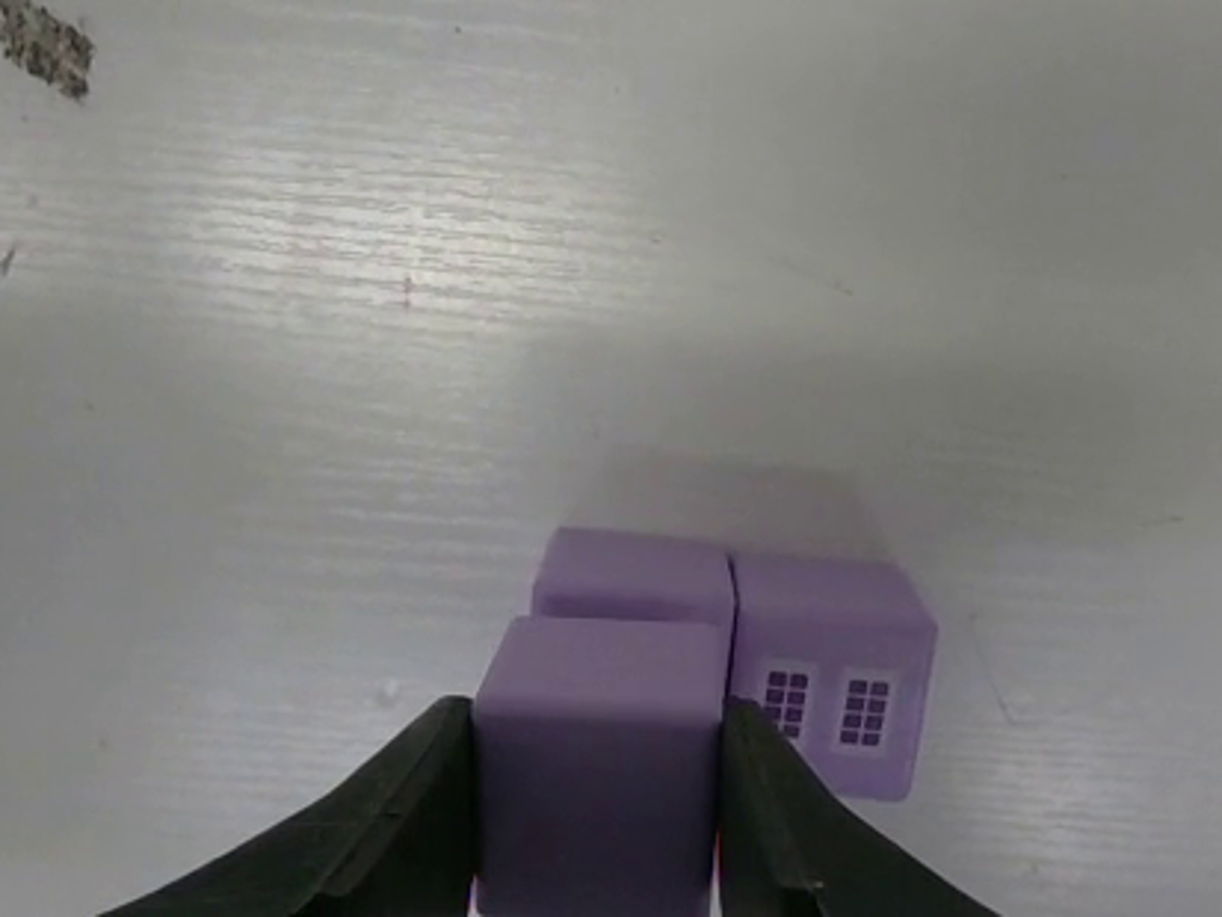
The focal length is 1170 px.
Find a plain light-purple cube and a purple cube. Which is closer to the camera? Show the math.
Plain light-purple cube: at (599, 572), depth ≈ 17.5 cm
Purple cube: at (599, 711), depth ≈ 13.3 cm
Comparison: 13.3 < 17.5
Closer: purple cube
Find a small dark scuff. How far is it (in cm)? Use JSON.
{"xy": [7, 22], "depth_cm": 17.6}
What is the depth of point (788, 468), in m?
0.19
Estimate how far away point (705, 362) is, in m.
0.19
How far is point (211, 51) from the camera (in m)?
0.18
